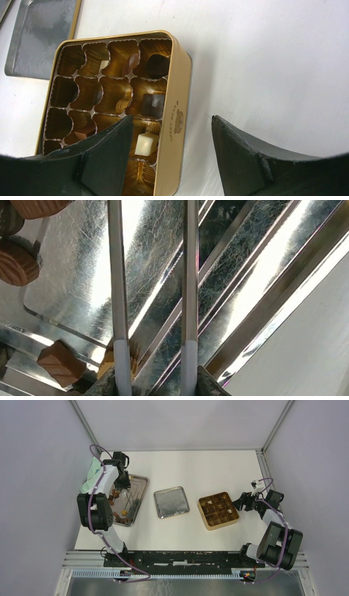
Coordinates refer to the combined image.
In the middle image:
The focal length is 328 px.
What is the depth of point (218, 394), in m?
0.103
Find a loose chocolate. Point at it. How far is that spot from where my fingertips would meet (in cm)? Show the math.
Where the fingertips would meet: pixel (157, 370), depth ~ 14.9 cm
Loose chocolate: pixel (11, 261), depth ~ 21.2 cm
Forward = object depth - fingertip depth = 21.2 - 14.9 = 6.3 cm
Right of the fingertips ~ -9.6 cm
Down from the fingertips ~ -6.2 cm
Distance = sqrt(forward**2 + right**2 + down**2) = sqrt(6.3**2 + (-9.6)**2 + (-6.2)**2) = 13.0 cm
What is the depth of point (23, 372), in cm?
28.9
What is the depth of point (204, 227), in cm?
20.5
